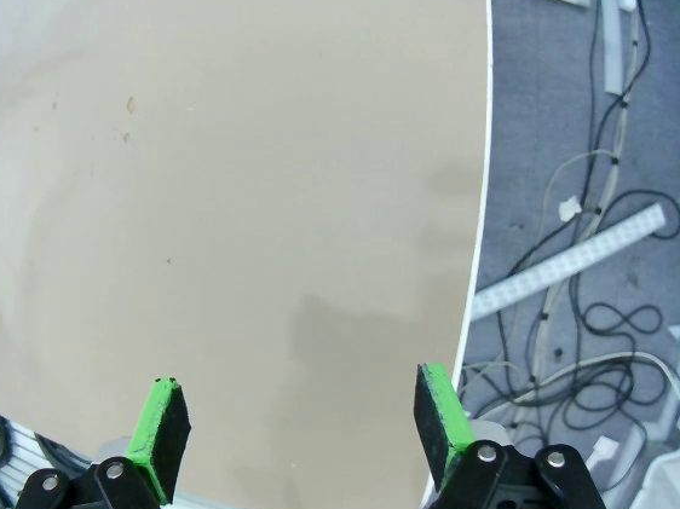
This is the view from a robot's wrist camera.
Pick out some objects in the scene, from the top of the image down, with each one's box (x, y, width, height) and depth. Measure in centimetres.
- black cable: [581, 301, 82, 35], 97.5 cm
- white cable: [479, 352, 201, 66], 95.2 cm
- black cable: [35, 434, 56, 45], 53.7 cm

